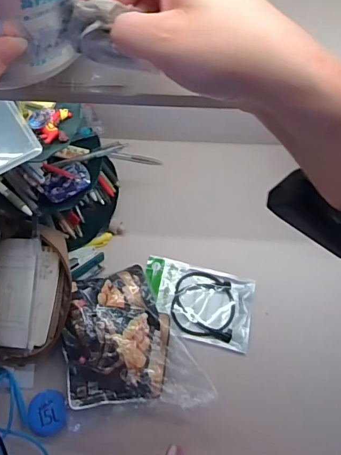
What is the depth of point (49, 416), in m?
0.583
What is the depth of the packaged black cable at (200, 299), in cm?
66.4
